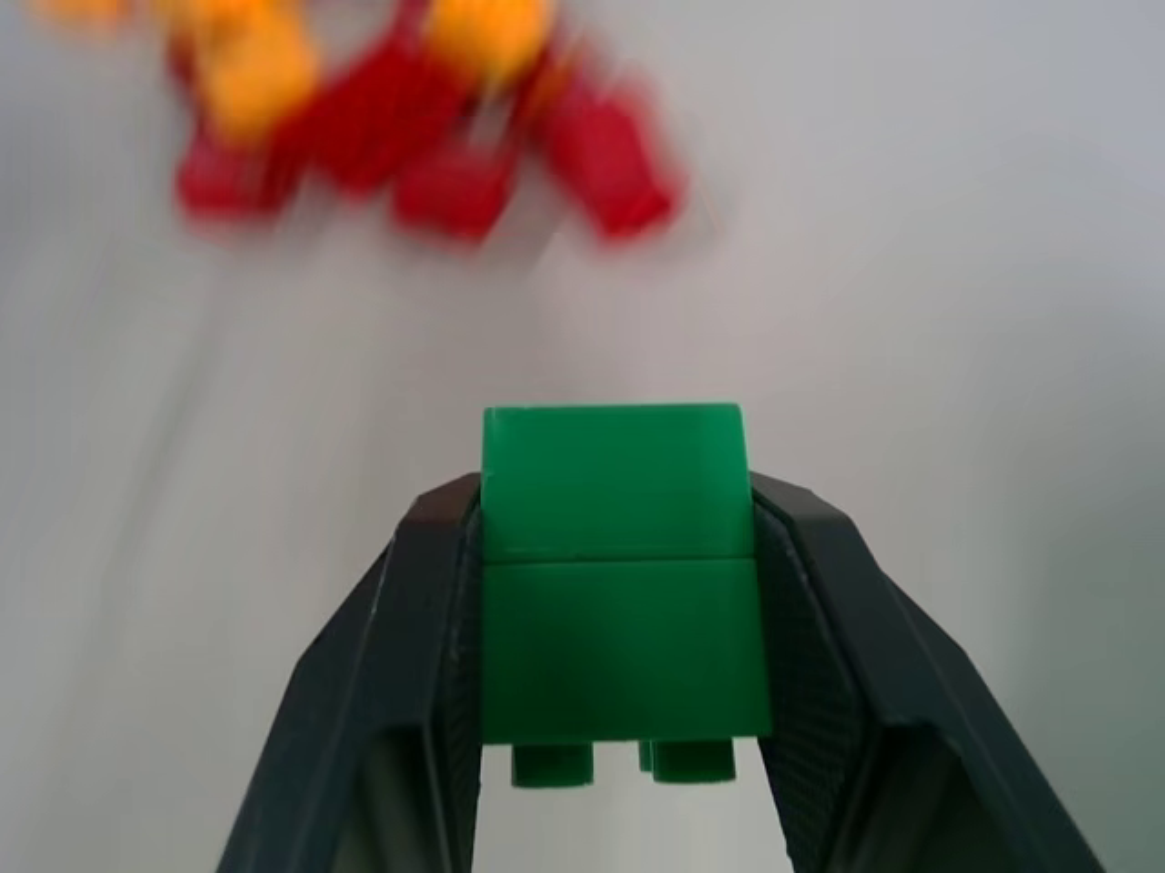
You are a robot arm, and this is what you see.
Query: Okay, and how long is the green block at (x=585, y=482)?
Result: 3.1 cm
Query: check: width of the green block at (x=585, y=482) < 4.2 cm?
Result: yes
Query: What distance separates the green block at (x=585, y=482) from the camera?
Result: 8.5 cm
